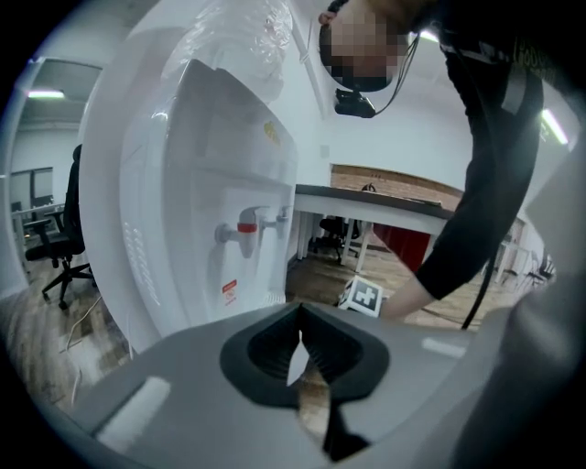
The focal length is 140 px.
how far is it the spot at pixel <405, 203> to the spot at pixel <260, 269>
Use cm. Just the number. 36.6
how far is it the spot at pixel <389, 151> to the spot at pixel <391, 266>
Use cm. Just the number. 168.6
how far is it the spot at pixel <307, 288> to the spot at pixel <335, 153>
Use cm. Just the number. 196.8
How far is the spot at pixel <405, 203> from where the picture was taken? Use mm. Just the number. 266
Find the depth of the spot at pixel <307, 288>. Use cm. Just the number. 112.3
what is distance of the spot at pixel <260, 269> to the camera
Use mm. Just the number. 299
